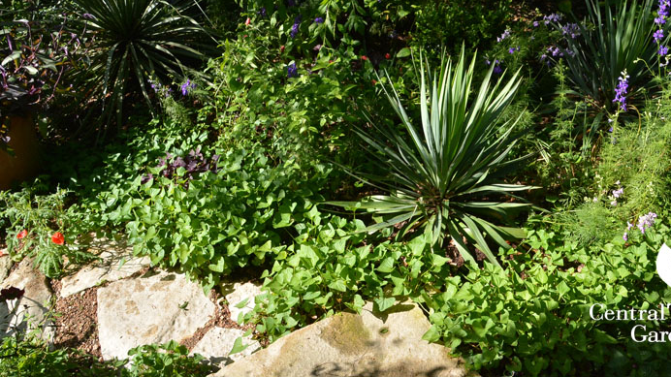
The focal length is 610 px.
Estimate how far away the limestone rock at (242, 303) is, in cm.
288.3
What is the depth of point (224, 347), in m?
2.627
